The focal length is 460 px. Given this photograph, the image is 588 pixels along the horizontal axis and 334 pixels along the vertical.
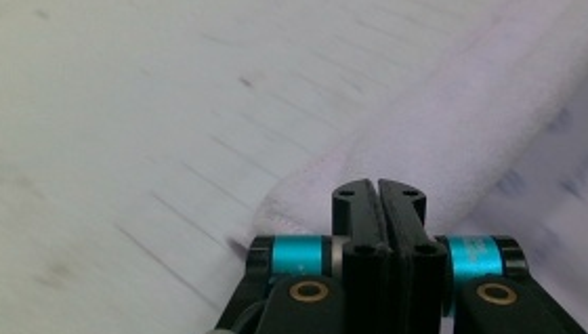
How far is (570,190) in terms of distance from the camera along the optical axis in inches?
7.28

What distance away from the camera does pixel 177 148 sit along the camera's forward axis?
0.22 meters

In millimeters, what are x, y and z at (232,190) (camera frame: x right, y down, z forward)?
(-27, 10, 201)

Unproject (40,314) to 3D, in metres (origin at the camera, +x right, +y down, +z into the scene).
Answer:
(-0.092, 0.054, 0.171)

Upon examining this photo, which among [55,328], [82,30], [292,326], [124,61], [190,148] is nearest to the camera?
[292,326]

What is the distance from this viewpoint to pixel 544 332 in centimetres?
5.8

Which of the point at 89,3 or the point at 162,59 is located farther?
the point at 89,3

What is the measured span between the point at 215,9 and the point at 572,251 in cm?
24.0

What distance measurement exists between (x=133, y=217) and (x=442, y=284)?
15.1 centimetres

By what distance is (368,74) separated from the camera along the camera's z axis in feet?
0.80

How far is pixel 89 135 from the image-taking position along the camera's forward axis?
23.0 cm

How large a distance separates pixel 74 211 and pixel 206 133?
6.7 cm

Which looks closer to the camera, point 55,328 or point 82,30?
point 55,328

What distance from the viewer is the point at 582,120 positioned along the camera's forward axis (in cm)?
21.0

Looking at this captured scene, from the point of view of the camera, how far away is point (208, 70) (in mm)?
255

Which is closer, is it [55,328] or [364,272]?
[364,272]

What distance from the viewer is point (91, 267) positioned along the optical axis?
18.1 cm

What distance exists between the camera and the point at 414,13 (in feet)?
0.91

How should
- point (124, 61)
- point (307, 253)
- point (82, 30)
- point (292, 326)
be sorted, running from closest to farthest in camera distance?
point (292, 326) < point (307, 253) < point (124, 61) < point (82, 30)

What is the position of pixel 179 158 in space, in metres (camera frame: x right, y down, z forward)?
(-0.052, -0.004, 0.215)

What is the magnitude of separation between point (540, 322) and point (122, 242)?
0.539ft

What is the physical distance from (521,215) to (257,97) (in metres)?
0.14

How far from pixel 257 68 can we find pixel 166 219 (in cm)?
10.2
